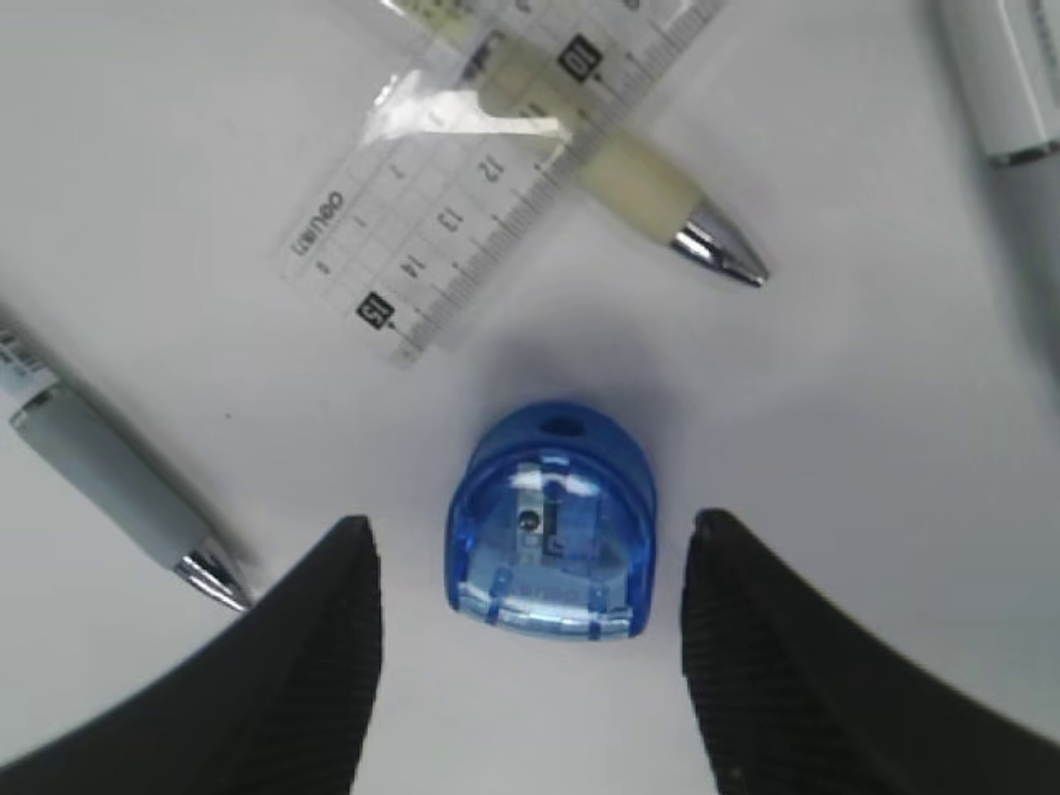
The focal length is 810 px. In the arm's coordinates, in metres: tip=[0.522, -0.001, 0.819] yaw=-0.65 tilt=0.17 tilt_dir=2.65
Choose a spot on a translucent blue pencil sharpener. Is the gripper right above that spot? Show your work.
Translucent blue pencil sharpener: at (550, 534)
Spot straight below the gripper: (537, 485)
Gap right in the picture ≈ 0.002 m
Gap up in the picture ≈ -0.010 m
Picture right, in the arm's axes = (cos(yaw), sin(yaw)) = (cos(-0.65), sin(-0.65)) = (0.796, -0.605)
Picture up, in the arm's axes = (-sin(yaw), cos(yaw)) = (0.605, 0.796)
Move = gap right × picture right + gap up × picture up = 0.002 × (0.796, -0.605) + (-0.010) × (0.605, 0.796) = (-0.004, -0.009) m
Target = tip + move = (0.522, -0.001) + (-0.004, -0.009) = (0.518, -0.010) m
Distance to move = √((-0.004)² + (-0.009)²) = 0.010 m
Lined up (within 0.02 m)? 0.010 < 0.02, so yes
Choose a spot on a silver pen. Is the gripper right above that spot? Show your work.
Silver pen: at (53, 418)
Spot straight below the gripper: (537, 485)
Gap right in the picture ≈ -0.091 m
Gap up in the picture ≈ 0.000 m
Picture right, in the arm's axes = (cos(yaw), sin(yaw)) = (cos(-0.65), sin(-0.65)) = (0.796, -0.605)
Picture up, in the arm's axes = (-sin(yaw), cos(yaw)) = (0.605, 0.796)
Move = gap right × picture right + gap up × picture up = -0.091 × (0.796, -0.605) + 0.000 × (0.605, 0.796) = (-0.072, 0.055) m
Target = tip + move = (0.522, -0.001) + (-0.072, 0.055) = (0.450, 0.054) m
Distance to move = √((-0.072)² + 0.055²) = 0.091 m
Lined up (within 0.02 m)? 0.091 ≥ 0.02, so no
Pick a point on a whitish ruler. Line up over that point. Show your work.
Whitish ruler: at (436, 197)
Spot straight below the gripper: (537, 485)
Gap right in the picture ≈ -0.017 m
Gap up in the picture ≈ 0.044 m
Picture right, in the arm's axes = (cos(yaw), sin(yaw)) = (cos(-0.65), sin(-0.65)) = (0.796, -0.605)
Picture up, in the arm's axes = (-sin(yaw), cos(yaw)) = (0.605, 0.796)
Move = gap right × picture right + gap up × picture up = -0.017 × (0.796, -0.605) + 0.044 × (0.605, 0.796) = (0.013, 0.045) m
Target = tip + move = (0.522, -0.001) + (0.013, 0.045) = (0.535, 0.044) m
Distance to move = √(0.013² + 0.045²) = 0.047 m
Already lined up (within 0.02 m)? 0.047 ≥ 0.02, so no
